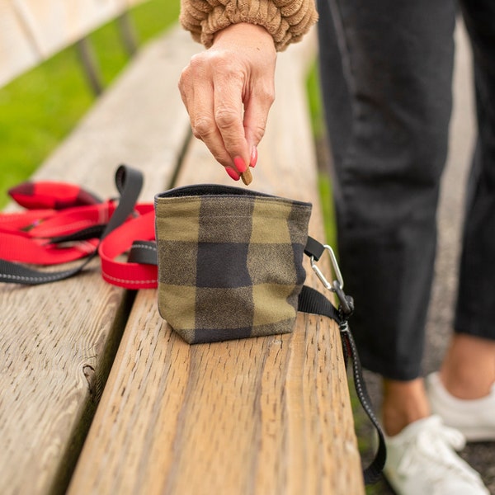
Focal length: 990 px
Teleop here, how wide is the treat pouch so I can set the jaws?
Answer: 5.4in
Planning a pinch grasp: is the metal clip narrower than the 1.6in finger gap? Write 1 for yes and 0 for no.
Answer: 1
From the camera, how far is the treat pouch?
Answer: 34.1in
